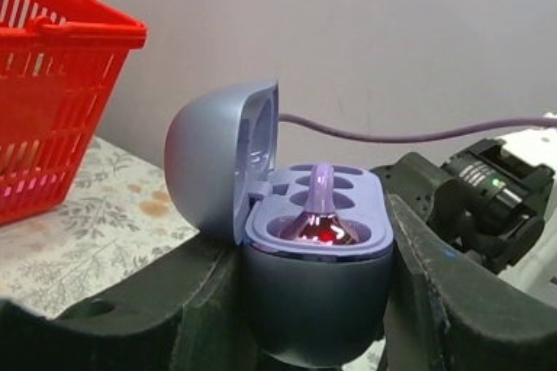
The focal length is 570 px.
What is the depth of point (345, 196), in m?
0.12
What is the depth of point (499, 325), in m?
0.07
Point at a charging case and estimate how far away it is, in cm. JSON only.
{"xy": [316, 296], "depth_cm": 9.7}
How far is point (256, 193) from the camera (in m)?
0.12
